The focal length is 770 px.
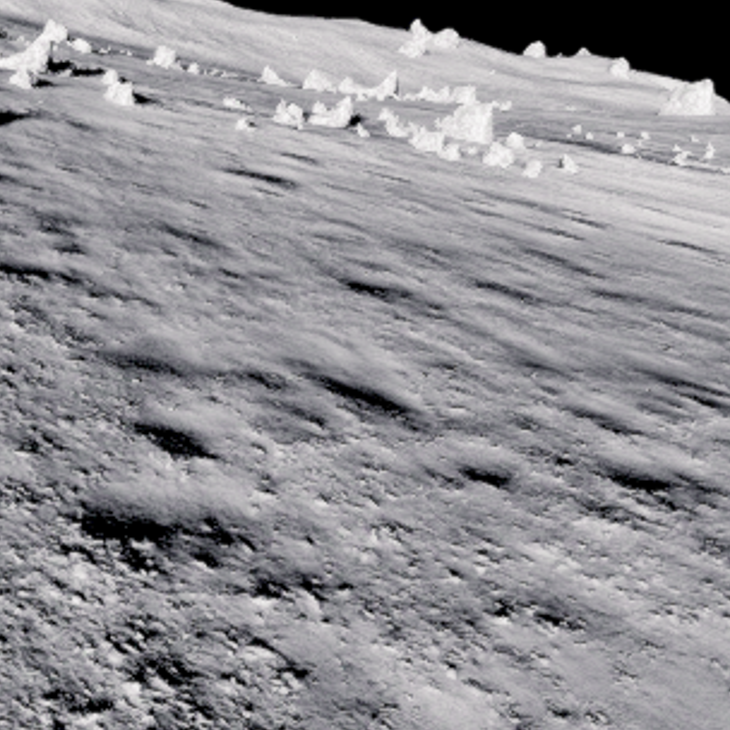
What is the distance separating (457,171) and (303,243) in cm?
963

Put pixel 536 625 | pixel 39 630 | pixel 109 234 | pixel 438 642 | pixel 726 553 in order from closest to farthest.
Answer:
pixel 39 630 < pixel 438 642 < pixel 536 625 < pixel 726 553 < pixel 109 234

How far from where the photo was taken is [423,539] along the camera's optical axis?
4.93 m

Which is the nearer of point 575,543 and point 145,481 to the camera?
point 145,481

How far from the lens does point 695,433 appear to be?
7.75m

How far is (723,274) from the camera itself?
47.8ft

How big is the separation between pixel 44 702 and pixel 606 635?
2.99 metres

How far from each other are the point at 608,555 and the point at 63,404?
12.3ft

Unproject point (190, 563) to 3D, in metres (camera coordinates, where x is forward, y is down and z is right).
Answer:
(4.08, 1.04, -0.94)

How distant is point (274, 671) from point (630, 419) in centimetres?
504

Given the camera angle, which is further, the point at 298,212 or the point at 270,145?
the point at 270,145

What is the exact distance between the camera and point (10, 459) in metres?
4.41

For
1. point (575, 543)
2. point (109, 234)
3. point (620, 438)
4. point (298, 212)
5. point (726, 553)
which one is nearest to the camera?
point (575, 543)

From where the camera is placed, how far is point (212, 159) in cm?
1518

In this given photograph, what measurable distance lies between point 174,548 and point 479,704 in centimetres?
167

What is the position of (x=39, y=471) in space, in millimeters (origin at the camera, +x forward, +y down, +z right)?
(4391, 634, -1946)

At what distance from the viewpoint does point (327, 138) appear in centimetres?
2065

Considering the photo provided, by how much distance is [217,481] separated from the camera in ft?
15.9

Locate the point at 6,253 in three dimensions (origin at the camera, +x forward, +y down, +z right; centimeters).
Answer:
(753, -117, -378)

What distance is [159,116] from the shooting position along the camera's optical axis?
19318 mm

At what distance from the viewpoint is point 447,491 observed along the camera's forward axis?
5558 mm

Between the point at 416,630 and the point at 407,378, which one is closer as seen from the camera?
the point at 416,630

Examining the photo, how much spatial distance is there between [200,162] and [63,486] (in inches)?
453
